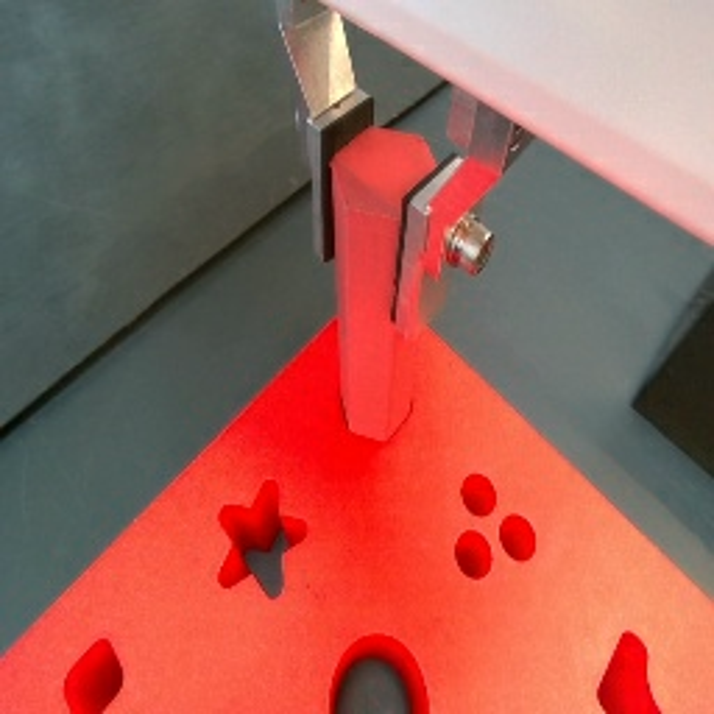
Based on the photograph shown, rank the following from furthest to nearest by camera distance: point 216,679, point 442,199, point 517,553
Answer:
point 517,553, point 216,679, point 442,199

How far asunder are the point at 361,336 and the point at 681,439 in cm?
20.4

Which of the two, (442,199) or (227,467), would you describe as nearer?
(442,199)

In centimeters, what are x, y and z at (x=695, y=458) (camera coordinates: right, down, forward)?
(19.0, 4.1, 23.7)

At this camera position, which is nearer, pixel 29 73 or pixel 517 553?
pixel 517 553

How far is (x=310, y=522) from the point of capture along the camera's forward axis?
0.594 ft

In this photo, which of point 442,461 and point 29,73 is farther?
point 29,73

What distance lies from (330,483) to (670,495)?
191mm

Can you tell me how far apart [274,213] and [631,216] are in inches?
10.69

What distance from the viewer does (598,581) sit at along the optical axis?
0.557 ft

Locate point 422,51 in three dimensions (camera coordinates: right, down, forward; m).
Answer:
(0.014, -0.043, 0.080)

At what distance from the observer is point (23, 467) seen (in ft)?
0.813

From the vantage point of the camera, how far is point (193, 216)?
296mm

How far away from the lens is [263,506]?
7.69 inches

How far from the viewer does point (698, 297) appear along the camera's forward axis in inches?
10.77

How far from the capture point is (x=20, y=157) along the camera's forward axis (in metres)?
0.241

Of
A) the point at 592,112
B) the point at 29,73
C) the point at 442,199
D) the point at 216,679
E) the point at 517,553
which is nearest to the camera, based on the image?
the point at 592,112

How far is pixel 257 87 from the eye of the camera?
312 mm

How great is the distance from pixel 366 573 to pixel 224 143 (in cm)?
23.9

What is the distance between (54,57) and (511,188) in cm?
31.2

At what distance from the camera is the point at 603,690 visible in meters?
0.183

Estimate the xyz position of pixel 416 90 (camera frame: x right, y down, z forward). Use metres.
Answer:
(0.059, -0.175, 0.377)

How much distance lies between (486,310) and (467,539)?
0.471 ft
